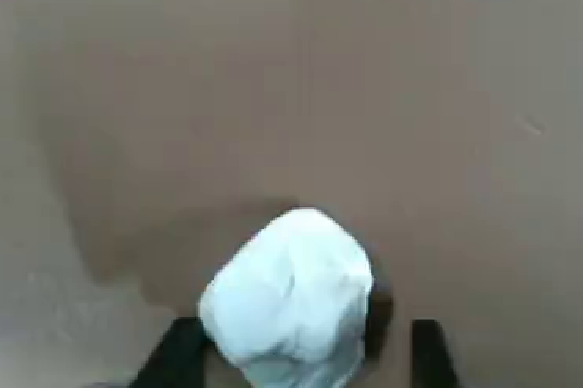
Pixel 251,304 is 2.2 cm above the tabletop.
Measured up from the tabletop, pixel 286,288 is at 2.1 cm.
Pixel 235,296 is 2.1 cm above the tabletop.
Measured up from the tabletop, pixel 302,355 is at 2.5 cm.
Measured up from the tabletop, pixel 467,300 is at 0.0 cm.
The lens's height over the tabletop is 13.8 cm.
